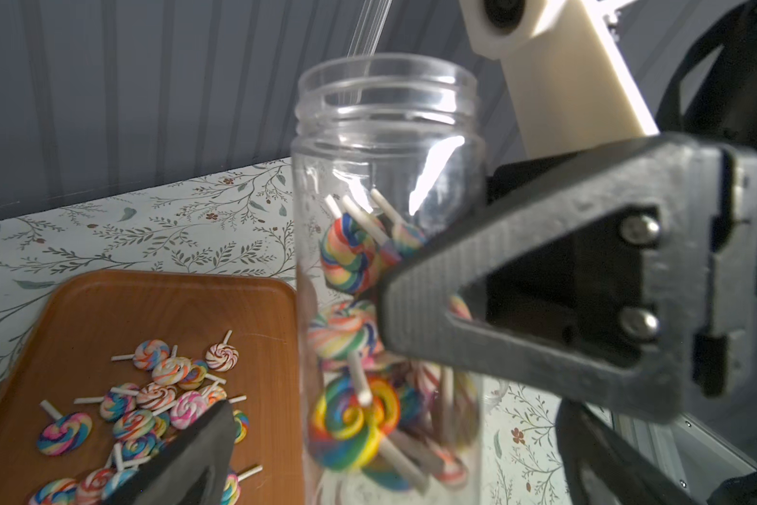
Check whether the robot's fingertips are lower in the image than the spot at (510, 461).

No

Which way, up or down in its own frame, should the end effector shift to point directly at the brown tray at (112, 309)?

Down

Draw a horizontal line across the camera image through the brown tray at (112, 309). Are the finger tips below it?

Yes

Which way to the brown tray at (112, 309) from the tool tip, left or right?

Left

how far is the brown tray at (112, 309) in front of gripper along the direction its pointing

17.9 cm

